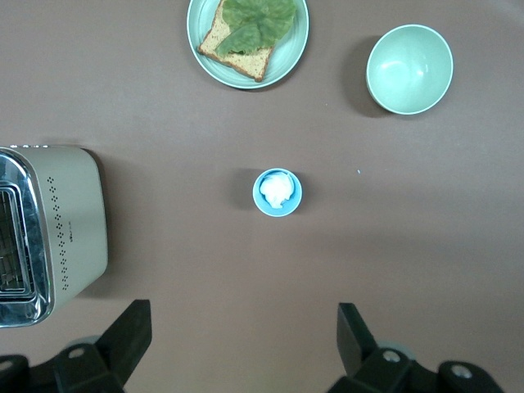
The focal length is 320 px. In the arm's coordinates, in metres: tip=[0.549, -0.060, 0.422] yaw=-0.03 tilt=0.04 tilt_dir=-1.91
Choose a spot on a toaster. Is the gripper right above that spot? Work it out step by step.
Toaster: at (53, 233)
Where the gripper would land: (261, 209)
Offset right in the picture ≈ -0.285 m
Offset up in the picture ≈ -0.012 m
Picture right, in the arm's axes = (cos(yaw), sin(yaw)) = (cos(-0.03), sin(-0.03)) = (1.000, -0.030)
Picture up, in the arm's axes = (-sin(yaw), cos(yaw)) = (0.030, 1.000)
Move = offset right * picture right + offset up * picture up = -0.285 * (1.000, -0.030) + (-0.012) * (0.030, 1.000) = (-0.285, -0.003) m
Target = tip + move = (0.549, -0.060) + (-0.285, -0.003) = (0.264, -0.063) m
Length of the move = sqrt((-0.285)^2 + (-0.003)^2) = 0.285 m
Lined up (within 0.02 m)? 0.285 >= 0.02, so no
